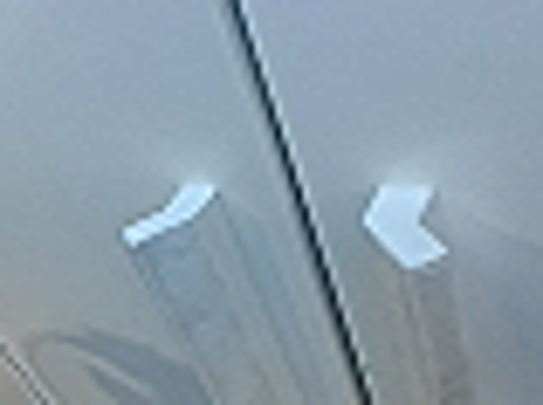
1. What is the distance between the camera and point (x=216, y=78)?
[A] 166 mm
[B] 92 mm
[C] 546 mm
[D] 301 mm
A
2. Tell me the distance from the camera to the handles at (x=223, y=339).
[A] 206 mm
[B] 298 mm
[C] 143 mm
[D] 99 mm
A
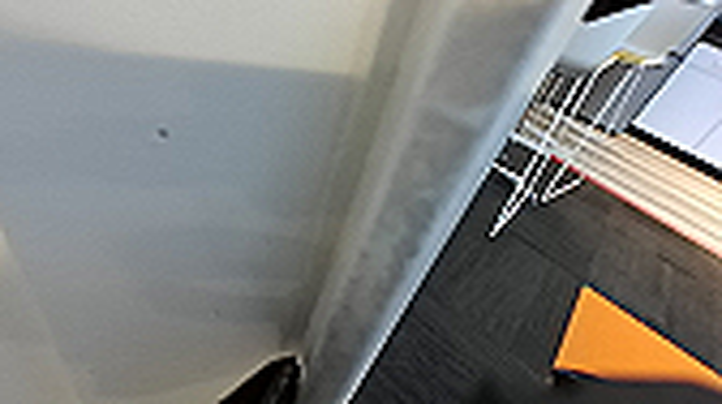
3. What is the distance between the camera and the floor at (x=496, y=294)?
[A] 1512 mm
[B] 1078 mm
[C] 769 mm
[D] 548 mm
A
4. Tell me the distance from the camera to point (x=526, y=320).
[A] 1455 mm
[B] 712 mm
[C] 349 mm
A
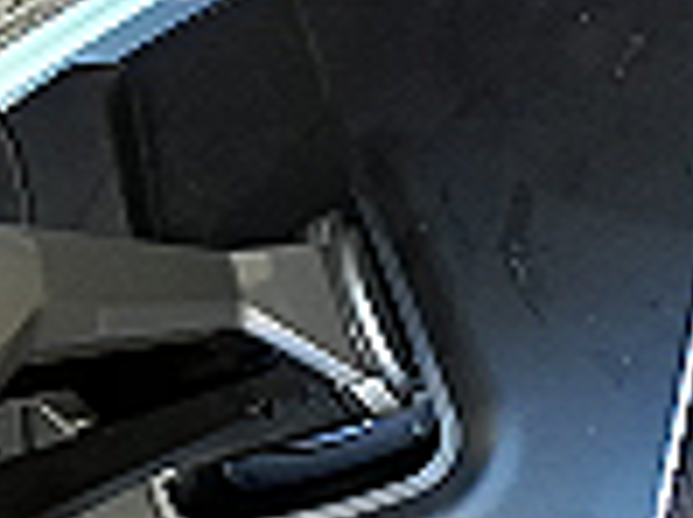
5. What is the distance between the camera and point (x=157, y=234)?
[A] 503 mm
[B] 950 mm
A
6. Tell me the distance from the camera to point (x=493, y=269).
[A] 391 mm
[B] 725 mm
[C] 210 mm
A
